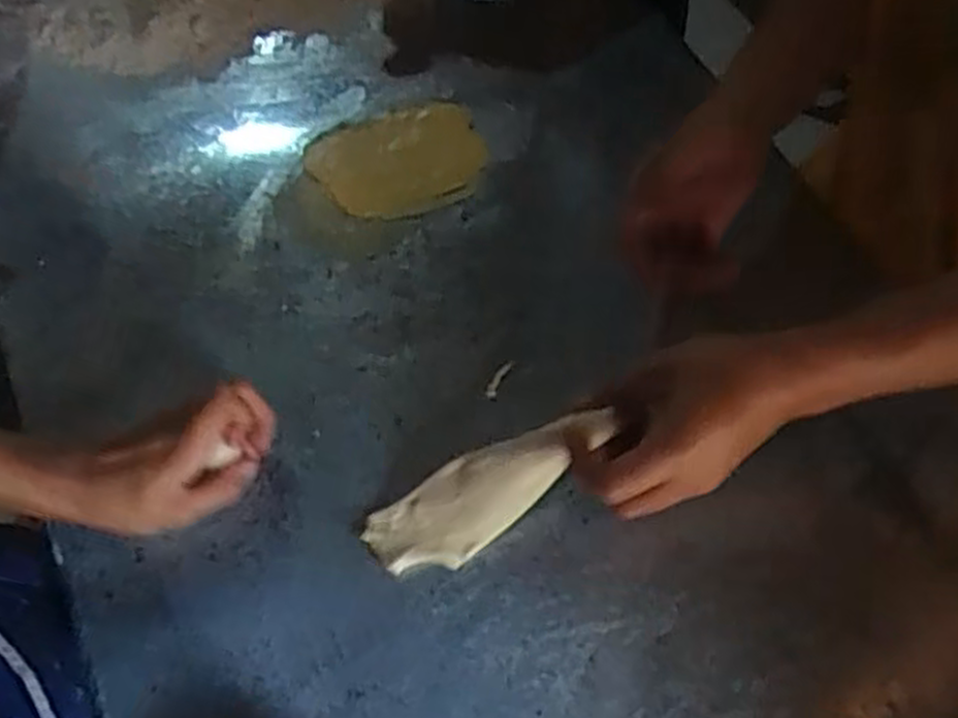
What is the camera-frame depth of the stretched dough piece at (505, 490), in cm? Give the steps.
Opposite edges: (379, 563), (612, 408)
Real size across the view ≈ 17.5 cm
Size in pixels = √((612 − 379)² + (563 − 408)²) = 280 px
Focal length ≈ 830 px
Depth = focal length × real size / size in pixels = 830 × 17.5 / 280 = 51.9 cm
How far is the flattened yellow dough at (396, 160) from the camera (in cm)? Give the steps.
Opposite edges: (323, 189), (480, 137)
Real size across the view ≈ 13.7 cm
Size in pixels = √((480 − 323)² + (189 − 137)²) = 165 px
Depth = focal length × real size / size in pixels = 830 × 13.7 / 165 = 68.9 cm
